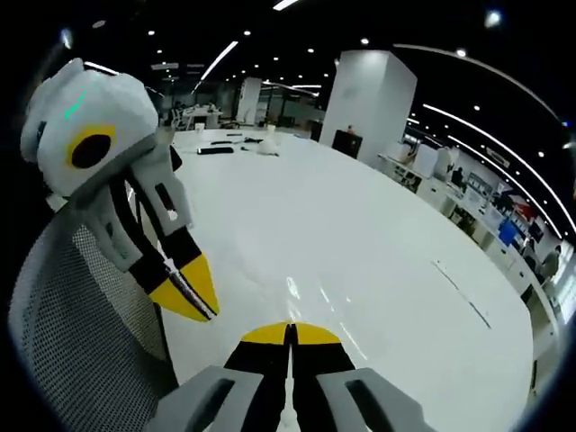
- Depth reading at the surface at (367, 80) (cm)?
- 185.3 centimeters
- Depth reading at the surface at (334, 252) (cm)?
- 35.7 centimeters
- Depth reading at the surface at (164, 155) (cm)?
- 9.7 centimeters
- Depth reading at the surface at (361, 295) (cm)?
- 28.0 centimeters
- Depth reading at the surface at (422, 272) (cm)?
- 35.8 centimeters
